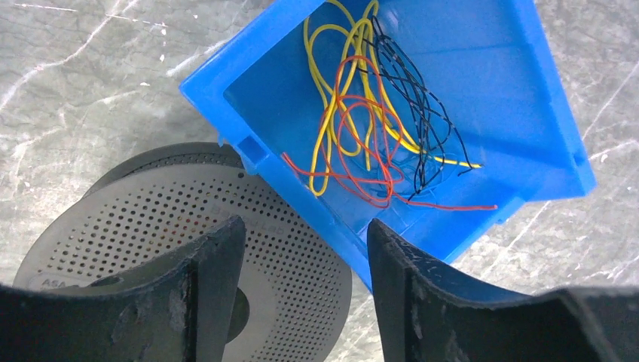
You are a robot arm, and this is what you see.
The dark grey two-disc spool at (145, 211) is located 3.5in from the end effector's fingertips.
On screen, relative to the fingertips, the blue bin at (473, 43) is higher.
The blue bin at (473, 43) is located 5.8in from the end effector's fingertips.
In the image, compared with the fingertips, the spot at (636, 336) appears lower.
